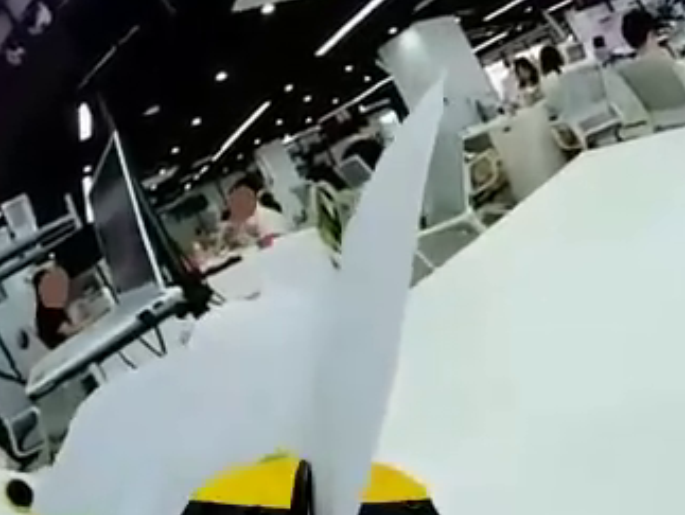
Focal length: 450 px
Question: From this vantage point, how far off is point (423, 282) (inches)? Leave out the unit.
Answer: 25.2

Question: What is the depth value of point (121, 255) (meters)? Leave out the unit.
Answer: 0.701

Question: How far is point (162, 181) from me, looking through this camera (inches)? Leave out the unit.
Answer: 191.3

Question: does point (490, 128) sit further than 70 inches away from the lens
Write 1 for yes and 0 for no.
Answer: 1

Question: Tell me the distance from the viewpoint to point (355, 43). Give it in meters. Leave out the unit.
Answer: 5.020

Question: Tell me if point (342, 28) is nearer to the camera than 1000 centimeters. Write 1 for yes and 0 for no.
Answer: 1

